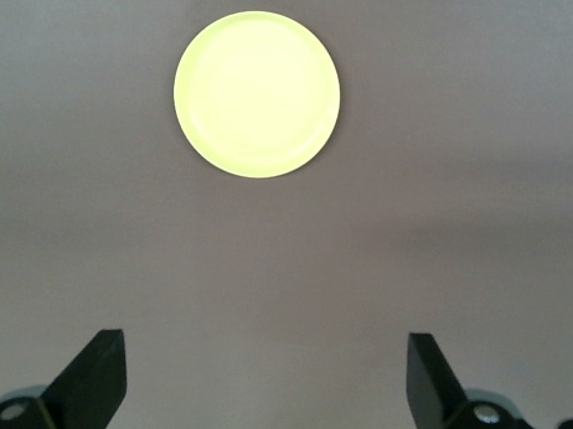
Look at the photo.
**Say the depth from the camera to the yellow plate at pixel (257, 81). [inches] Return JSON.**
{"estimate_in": 21.4}

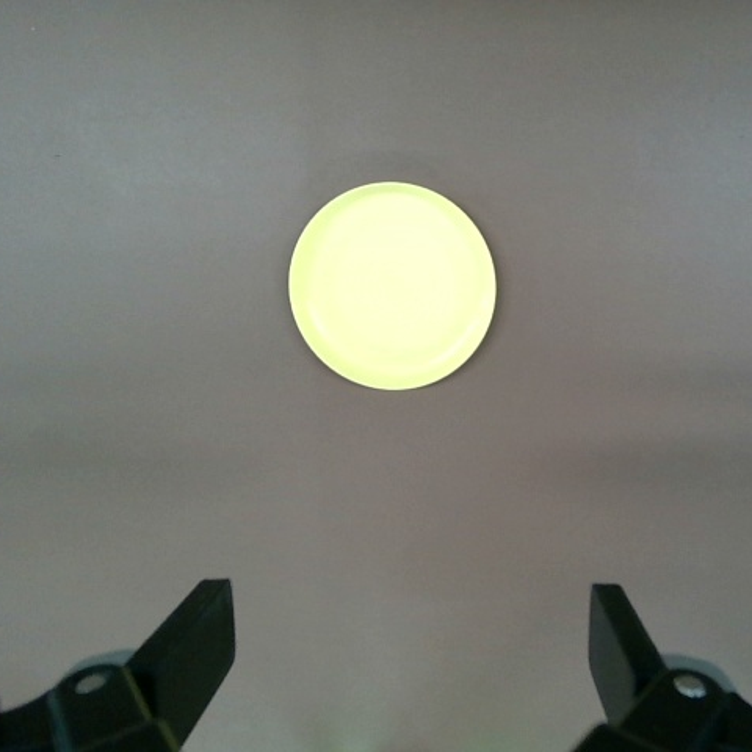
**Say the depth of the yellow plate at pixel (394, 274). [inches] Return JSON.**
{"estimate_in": 21.7}

